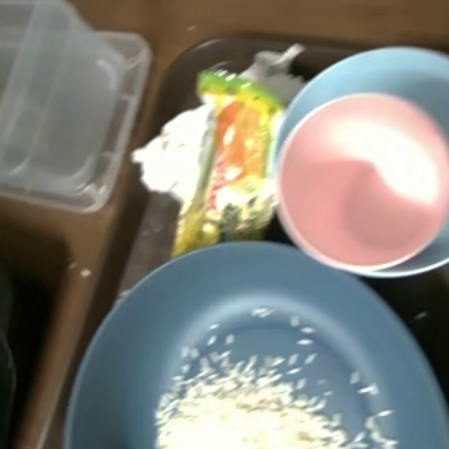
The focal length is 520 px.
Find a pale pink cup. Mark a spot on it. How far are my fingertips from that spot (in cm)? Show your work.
Where the fingertips would meet: pixel (255, 370), depth ≈ 9.5 cm
Pale pink cup: pixel (367, 160), depth ≈ 23.1 cm
Forward = object depth - fingertip depth = 23.1 - 9.5 = 13.6 cm
Right of the fingertips ≈ 5.0 cm
Down from the fingertips ≈ -4.5 cm
Straight-line distance = sqrt(forward^2 + right^2 + down^2) = sqrt(13.6^2 + 5.0^2 + (-4.5)^2) = 15.2 cm
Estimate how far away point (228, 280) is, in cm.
29.7
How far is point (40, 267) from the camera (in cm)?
38.2
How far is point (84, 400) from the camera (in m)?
0.289
